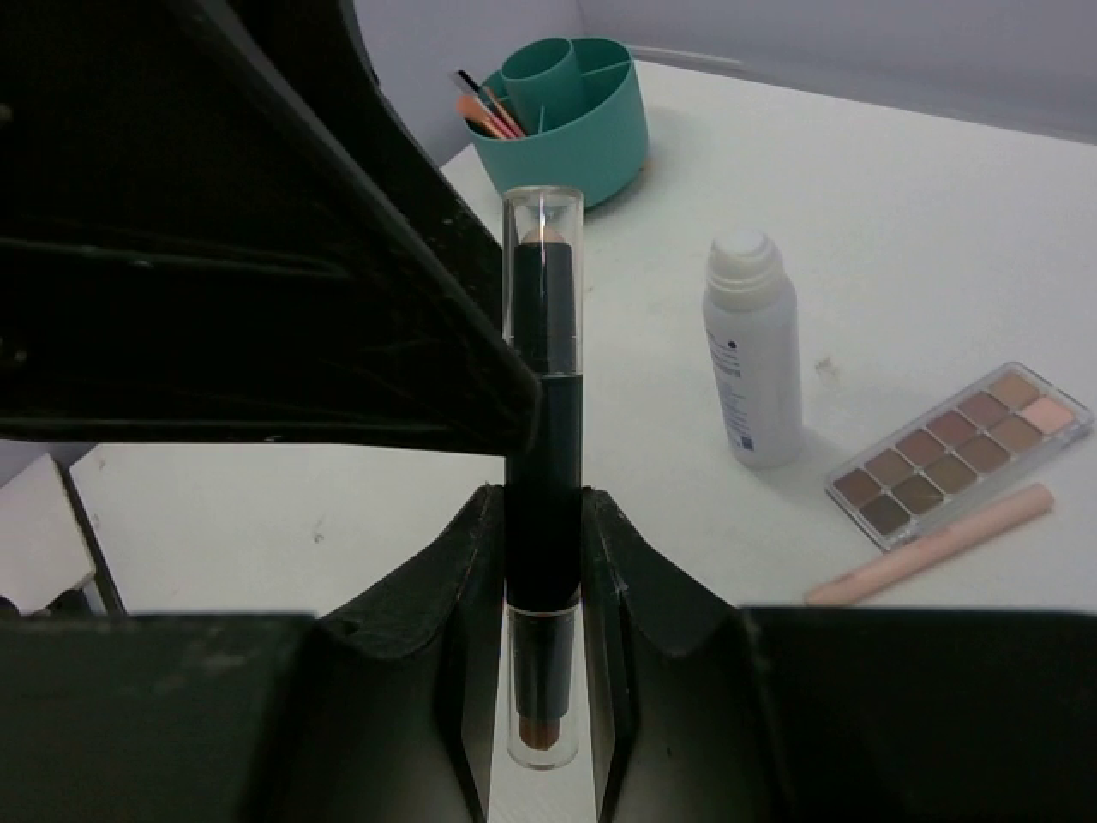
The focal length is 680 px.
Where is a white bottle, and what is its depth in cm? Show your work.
Location: (751, 352)
Endpoints: (710, 354), (798, 346)
Size in the image = sqrt((798 - 710)^2 + (354 - 346)^2) = 88 px
Actual size ≈ 4.2 cm
Distance = focal length * actual size / size in the image = 680 * 4.2 / 88 = 32.5 cm
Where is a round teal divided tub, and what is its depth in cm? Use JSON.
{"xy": [566, 112], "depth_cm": 54.6}
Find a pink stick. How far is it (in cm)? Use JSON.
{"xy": [935, 546], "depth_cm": 33.0}
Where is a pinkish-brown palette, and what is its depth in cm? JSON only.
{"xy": [952, 446], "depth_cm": 36.0}
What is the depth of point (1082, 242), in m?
0.415
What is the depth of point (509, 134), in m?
0.564
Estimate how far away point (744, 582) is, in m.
0.357
